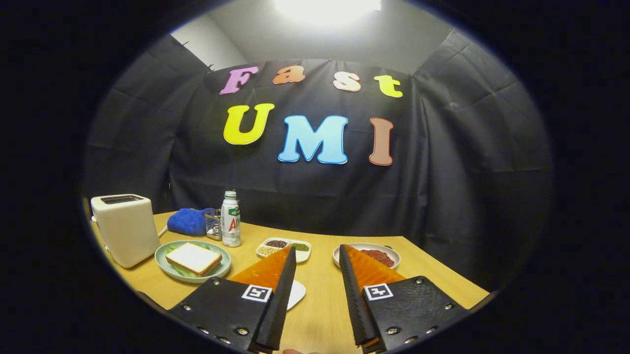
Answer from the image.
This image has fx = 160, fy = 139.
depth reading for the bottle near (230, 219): 0.421 m
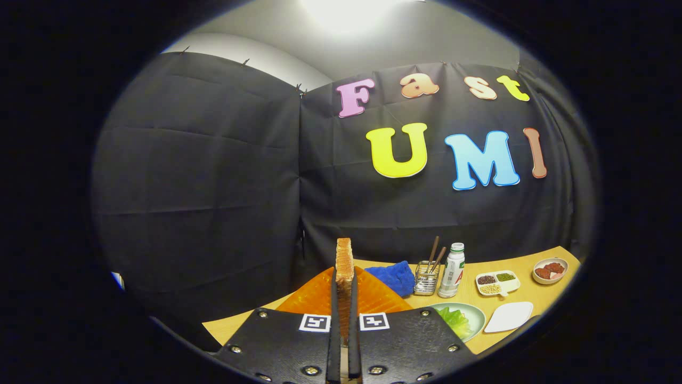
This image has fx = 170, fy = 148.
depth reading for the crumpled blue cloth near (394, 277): 0.479 m
